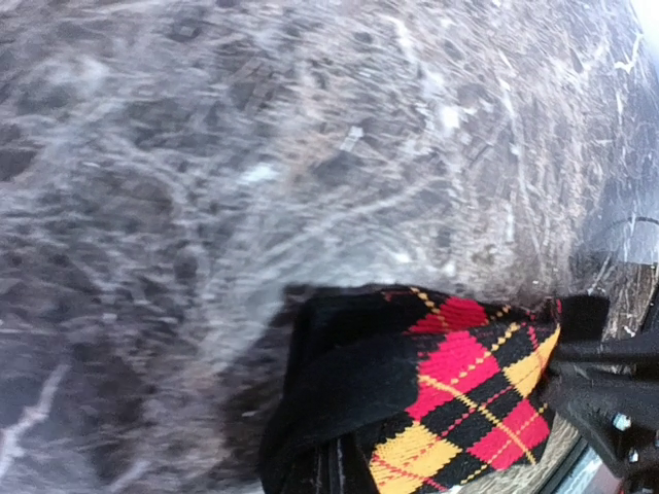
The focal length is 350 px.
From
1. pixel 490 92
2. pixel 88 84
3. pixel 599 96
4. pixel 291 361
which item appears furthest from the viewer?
pixel 599 96

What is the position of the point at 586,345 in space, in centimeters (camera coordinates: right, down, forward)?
(12.0, 4.4, 12.5)

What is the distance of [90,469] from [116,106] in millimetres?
99

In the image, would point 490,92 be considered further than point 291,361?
Yes

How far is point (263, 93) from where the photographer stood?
0.086 m

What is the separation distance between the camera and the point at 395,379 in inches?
3.52

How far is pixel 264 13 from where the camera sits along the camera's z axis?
3.28 inches

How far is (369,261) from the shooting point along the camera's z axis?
0.102 metres

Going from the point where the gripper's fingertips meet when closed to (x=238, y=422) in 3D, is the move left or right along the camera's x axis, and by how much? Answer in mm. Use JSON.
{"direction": "left", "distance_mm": 25}

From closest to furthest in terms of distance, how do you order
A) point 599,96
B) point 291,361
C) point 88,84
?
point 88,84 → point 291,361 → point 599,96

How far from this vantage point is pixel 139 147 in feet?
0.245

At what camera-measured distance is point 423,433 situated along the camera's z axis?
0.337ft

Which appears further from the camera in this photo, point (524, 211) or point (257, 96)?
point (524, 211)

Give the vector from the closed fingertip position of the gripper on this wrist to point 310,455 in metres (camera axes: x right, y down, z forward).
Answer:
(-0.004, -0.006, -0.022)

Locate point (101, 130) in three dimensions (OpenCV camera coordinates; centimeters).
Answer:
(-5.3, -2.8, 7.0)

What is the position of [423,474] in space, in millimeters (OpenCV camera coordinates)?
(36, 80, 104)

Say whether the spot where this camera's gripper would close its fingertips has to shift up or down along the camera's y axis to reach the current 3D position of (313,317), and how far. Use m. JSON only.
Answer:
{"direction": "up", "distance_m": 0.034}

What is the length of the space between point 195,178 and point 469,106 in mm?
98

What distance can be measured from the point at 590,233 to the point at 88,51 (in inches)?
9.36

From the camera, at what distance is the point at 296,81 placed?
8.9cm

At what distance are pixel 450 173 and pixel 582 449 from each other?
27.4 cm

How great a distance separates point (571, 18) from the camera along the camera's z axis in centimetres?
15.4

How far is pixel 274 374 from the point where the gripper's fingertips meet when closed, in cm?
2.3

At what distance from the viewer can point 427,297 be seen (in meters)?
0.107

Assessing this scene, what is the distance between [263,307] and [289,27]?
3.08 inches

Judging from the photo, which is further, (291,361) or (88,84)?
(291,361)

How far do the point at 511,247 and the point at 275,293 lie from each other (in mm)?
97
